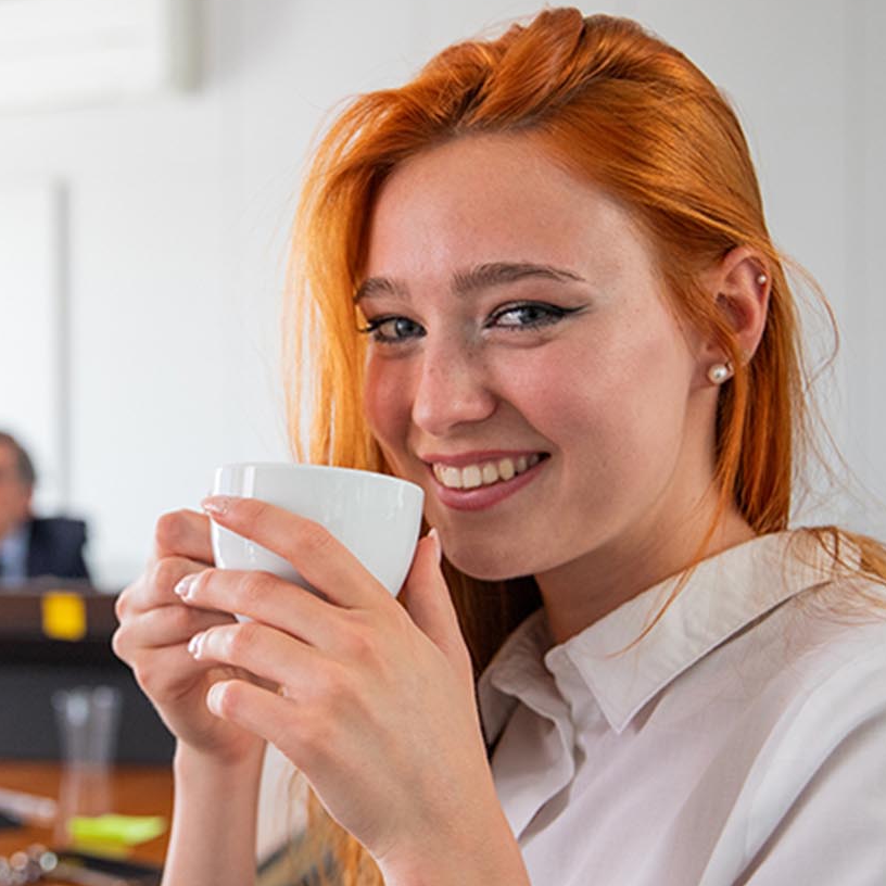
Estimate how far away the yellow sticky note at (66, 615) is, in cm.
216.8
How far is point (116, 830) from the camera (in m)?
1.71
